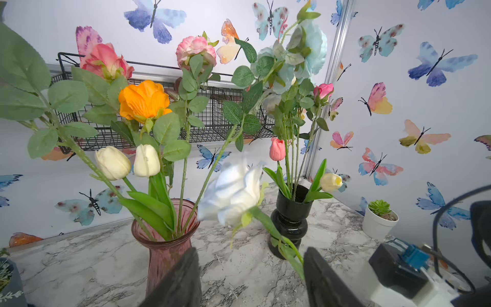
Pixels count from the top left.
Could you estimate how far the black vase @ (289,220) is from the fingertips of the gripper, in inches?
The gap is 15.2 in.
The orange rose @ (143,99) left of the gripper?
yes
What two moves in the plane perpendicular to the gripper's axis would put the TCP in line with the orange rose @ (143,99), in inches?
It's 6.4 in to the left and 1.6 in up in the gripper's frame.
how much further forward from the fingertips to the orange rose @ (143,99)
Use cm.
Something like 21.2 cm.
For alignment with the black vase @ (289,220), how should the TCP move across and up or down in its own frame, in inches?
In gripper coordinates, pointing the fingers straight at the black vase @ (289,220) calls for a shift of 4.3 in to the right and 10.0 in down.
